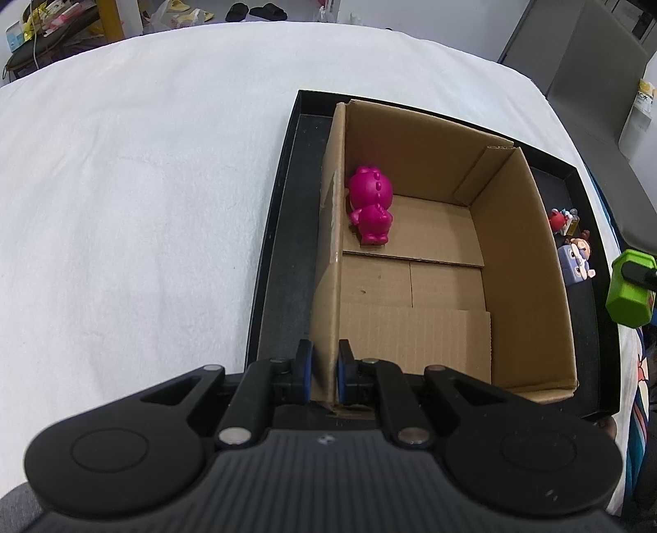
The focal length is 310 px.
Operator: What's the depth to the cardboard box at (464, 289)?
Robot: Roughly 24.1 centimeters.
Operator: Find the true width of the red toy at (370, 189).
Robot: Roughly 3.0 centimeters.
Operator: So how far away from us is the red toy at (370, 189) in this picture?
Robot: Roughly 21.8 centimeters.
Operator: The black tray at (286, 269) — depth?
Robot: Roughly 24.0 centimeters.
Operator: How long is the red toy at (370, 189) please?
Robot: Roughly 6.0 centimeters.
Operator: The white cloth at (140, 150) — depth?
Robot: Roughly 27.5 centimeters.
